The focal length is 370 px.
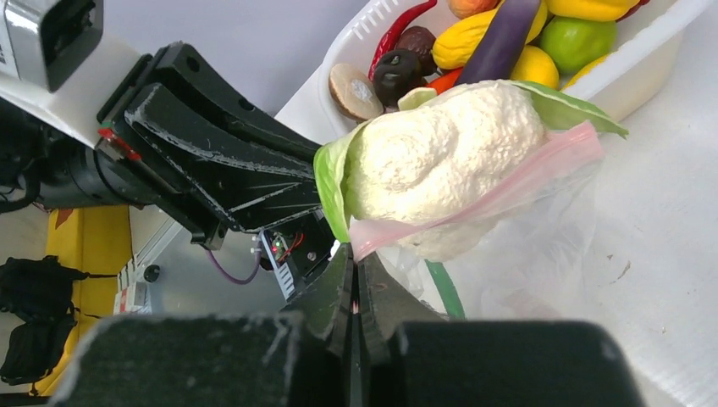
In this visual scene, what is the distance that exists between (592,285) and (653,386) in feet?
0.30

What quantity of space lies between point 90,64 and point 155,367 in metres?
0.18

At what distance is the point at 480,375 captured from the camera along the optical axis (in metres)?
0.03

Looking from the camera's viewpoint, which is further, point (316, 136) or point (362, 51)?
point (316, 136)

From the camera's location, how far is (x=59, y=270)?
231.9 centimetres

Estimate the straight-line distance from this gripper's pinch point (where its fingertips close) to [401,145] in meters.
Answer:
0.05

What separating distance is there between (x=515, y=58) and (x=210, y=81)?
29.7 cm

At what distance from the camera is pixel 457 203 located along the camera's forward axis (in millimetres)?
158

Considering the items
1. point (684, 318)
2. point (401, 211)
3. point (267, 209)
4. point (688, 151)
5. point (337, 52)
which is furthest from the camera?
point (337, 52)

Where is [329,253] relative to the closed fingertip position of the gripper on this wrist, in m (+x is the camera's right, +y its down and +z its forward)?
(-0.036, 0.057, 0.399)

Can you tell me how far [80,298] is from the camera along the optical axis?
2.32 meters

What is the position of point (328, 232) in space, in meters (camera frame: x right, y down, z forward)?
(-0.040, 0.046, 0.566)

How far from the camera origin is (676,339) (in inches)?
11.71

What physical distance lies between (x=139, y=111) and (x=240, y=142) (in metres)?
0.05

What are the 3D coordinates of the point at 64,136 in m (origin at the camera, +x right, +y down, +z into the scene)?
(-0.160, -0.036, 0.200)

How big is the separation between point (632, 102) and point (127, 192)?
1.426 ft

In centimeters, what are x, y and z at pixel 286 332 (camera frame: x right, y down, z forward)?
(-0.6, 1.2, 3.2)

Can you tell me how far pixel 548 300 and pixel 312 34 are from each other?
599mm

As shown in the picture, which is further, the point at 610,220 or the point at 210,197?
the point at 610,220

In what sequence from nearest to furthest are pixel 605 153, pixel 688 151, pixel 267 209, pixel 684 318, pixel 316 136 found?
1. pixel 267 209
2. pixel 684 318
3. pixel 688 151
4. pixel 605 153
5. pixel 316 136

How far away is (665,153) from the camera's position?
34.7cm

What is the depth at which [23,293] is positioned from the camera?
2.16 metres

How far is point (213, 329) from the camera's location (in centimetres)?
3.2

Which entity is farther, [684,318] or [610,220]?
[610,220]

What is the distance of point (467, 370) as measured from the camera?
29 millimetres

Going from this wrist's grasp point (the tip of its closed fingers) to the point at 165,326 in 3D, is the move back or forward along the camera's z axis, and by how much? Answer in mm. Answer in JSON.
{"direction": "back", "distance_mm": 117}

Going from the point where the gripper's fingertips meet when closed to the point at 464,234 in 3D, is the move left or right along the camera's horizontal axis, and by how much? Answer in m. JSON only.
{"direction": "right", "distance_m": 0.053}
